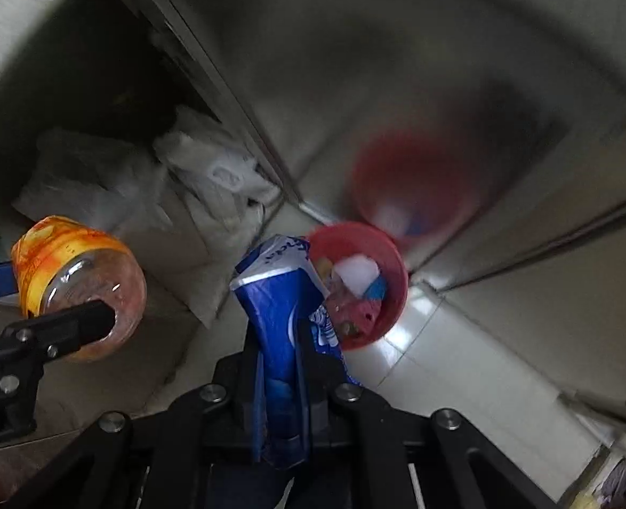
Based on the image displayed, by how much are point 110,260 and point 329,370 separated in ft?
0.416

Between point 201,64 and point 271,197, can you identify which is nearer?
point 201,64

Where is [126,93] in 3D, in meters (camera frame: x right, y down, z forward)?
(-0.266, -0.235, 0.377)

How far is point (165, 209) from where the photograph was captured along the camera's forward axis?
47.5 cm

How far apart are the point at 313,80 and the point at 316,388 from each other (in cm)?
21.0

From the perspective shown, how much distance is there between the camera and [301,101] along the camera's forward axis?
0.866ft

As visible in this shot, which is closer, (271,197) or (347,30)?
(347,30)

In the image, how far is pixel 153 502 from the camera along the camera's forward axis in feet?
0.131

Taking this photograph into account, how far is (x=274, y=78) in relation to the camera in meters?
0.246

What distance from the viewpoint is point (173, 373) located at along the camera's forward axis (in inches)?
30.00

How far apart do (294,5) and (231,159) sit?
41.9 centimetres

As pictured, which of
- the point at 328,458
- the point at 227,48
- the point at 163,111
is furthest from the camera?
the point at 163,111

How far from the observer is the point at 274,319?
0.361 ft

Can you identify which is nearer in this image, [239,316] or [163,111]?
[163,111]

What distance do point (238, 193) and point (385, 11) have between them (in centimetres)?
51.4

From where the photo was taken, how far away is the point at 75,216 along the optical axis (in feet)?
1.146

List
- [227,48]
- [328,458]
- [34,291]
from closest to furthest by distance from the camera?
[328,458] → [34,291] → [227,48]

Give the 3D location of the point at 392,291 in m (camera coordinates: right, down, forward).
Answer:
(0.147, 0.067, 0.586)

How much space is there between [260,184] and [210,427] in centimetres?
55.5

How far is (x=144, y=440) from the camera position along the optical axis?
60mm

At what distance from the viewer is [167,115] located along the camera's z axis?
455 millimetres

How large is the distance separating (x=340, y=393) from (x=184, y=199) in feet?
1.785

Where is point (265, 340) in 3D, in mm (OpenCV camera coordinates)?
(-15, 29, 105)
